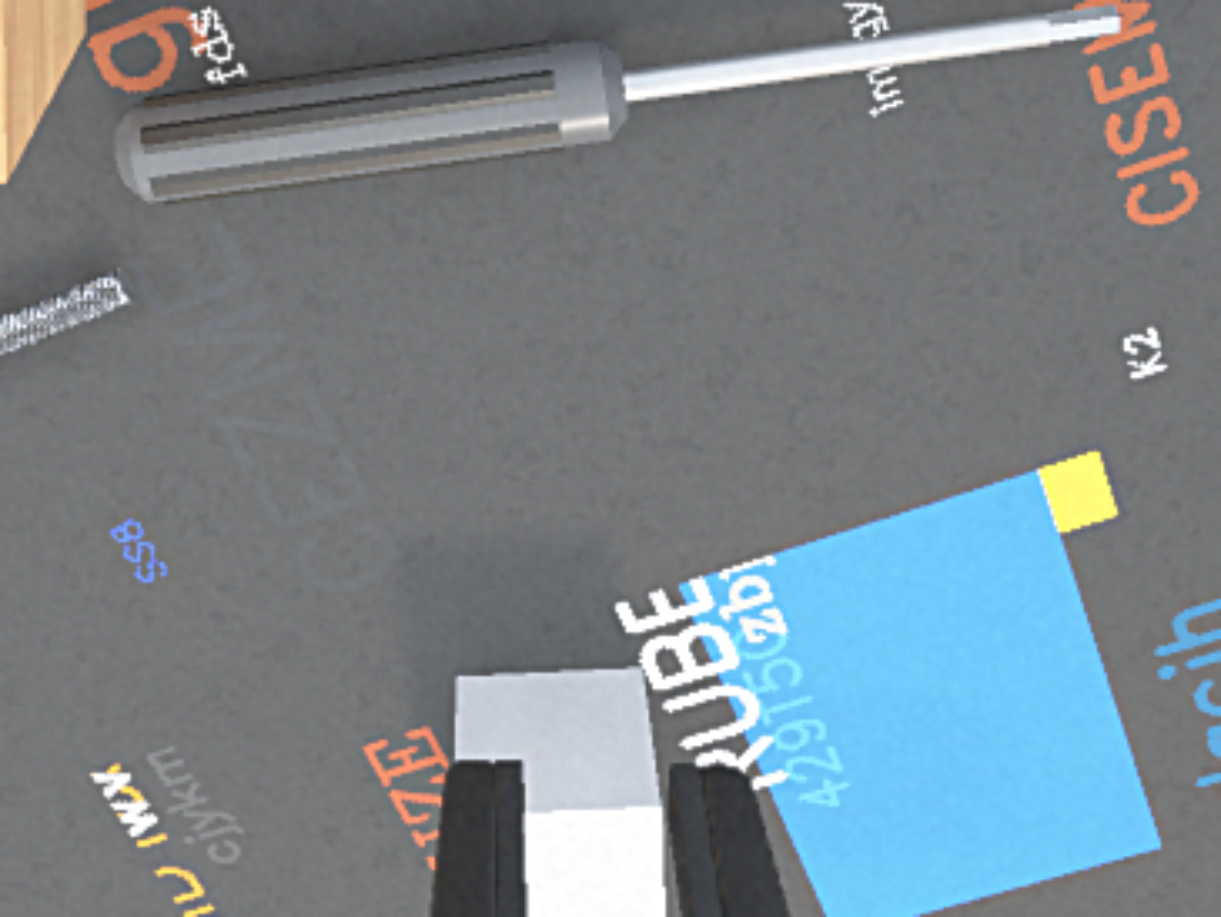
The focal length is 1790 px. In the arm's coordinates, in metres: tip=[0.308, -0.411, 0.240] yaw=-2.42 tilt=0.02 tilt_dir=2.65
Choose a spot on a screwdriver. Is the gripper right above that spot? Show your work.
Screwdriver: at (480, 105)
Where the gripper would land: (529, 49)
Gap right in the image ≈ -0.007 m
Gap up in the image ≈ -0.005 m
Image right, in the arm's axes = (cos(yaw), sin(yaw)) = (cos(-2.42), sin(-2.42)) = (-0.751, -0.661)
Image up, in the arm's axes = (-sin(yaw), cos(yaw)) = (0.661, -0.751)
Move = gap right × image right + gap up × image up = -0.007 × (-0.751, -0.661) + (-0.005) × (0.661, -0.751) = (0.002, 0.008) m
Goal = tip + move = (0.308, -0.411) + (0.002, 0.008) = (0.310, -0.403) m
Length of the move = √(0.002² + 0.008²) = 0.008 m
Lined up (within 0.02 m)? 0.008 < 0.02, so yes
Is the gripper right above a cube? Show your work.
Cube: at (577, 804)
Where the gripper would land: (529, 49)
Gap right in the image ≈ 0.011 m
Gap up in the image ≈ -0.123 m
Image right, in the arm's axes = (cos(yaw), sin(yaw)) = (cos(-2.42), sin(-2.42)) = (-0.751, -0.661)
Image up, in the arm's axes = (-sin(yaw), cos(yaw)) = (0.661, -0.751)
Move = gap right × image right + gap up × image up = 0.011 × (-0.751, -0.661) + (-0.123) × (0.661, -0.751) = (-0.090, 0.085) m
Goal = tip + move = (0.308, -0.411) + (-0.090, 0.085) = (0.218, -0.326) m
Length of the move = √((-0.090)² + 0.085²) = 0.124 m
Lined up (within 0.02 m)? 0.124 ≥ 0.02, so no
